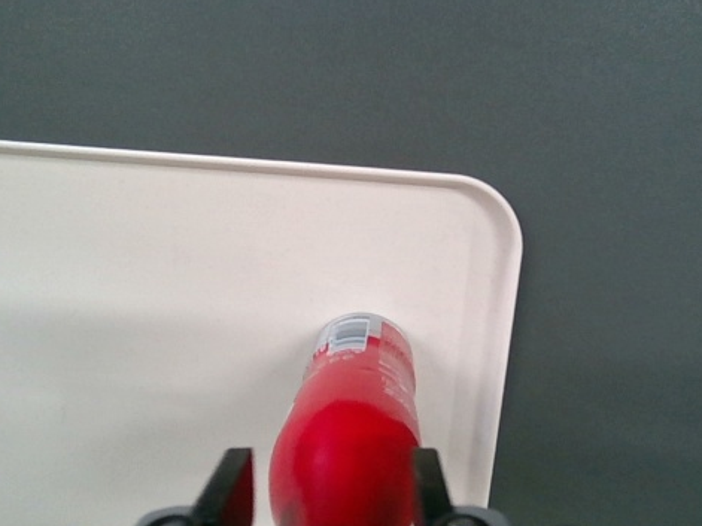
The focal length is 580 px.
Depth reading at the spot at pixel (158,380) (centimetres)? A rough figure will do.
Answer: 30 centimeters
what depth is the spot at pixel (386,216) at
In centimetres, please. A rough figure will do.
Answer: 28 centimeters
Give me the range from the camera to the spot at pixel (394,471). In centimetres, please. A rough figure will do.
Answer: 15 centimeters
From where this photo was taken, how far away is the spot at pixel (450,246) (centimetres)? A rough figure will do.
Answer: 28 centimeters
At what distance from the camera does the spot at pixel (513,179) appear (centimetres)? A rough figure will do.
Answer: 28 centimeters
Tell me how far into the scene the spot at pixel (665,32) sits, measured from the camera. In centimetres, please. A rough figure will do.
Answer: 26 centimeters
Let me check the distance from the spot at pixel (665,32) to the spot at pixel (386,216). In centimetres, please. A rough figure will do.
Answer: 15 centimeters
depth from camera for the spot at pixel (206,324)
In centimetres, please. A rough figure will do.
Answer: 30 centimeters
